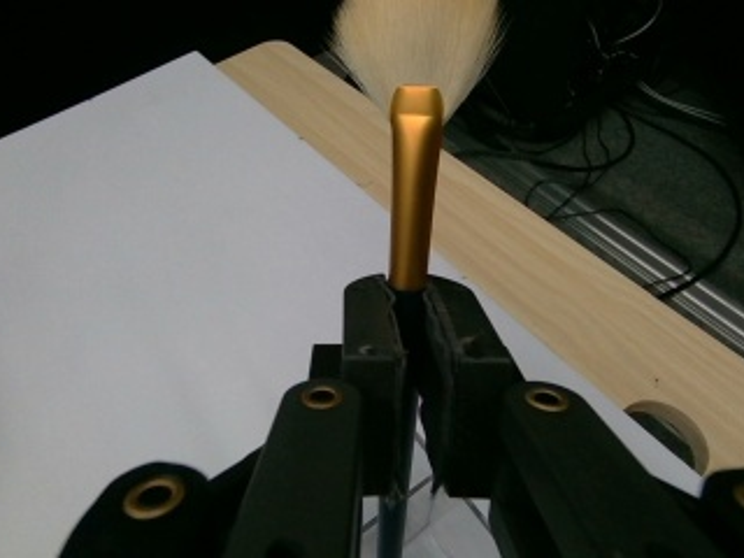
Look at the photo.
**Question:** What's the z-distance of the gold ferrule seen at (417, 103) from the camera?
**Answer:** Roughly 3.3 in from the viewpoint.

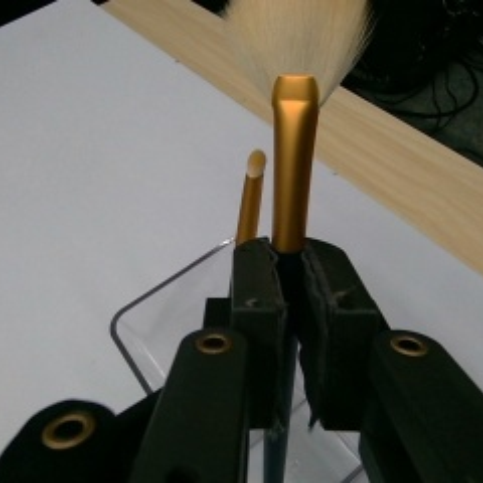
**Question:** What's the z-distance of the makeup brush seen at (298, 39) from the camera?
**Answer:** Roughly 3.4 in from the viewpoint.

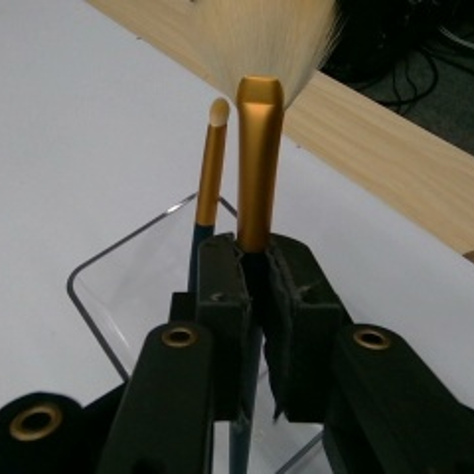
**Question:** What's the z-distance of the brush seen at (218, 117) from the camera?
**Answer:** Roughly 5.4 in from the viewpoint.

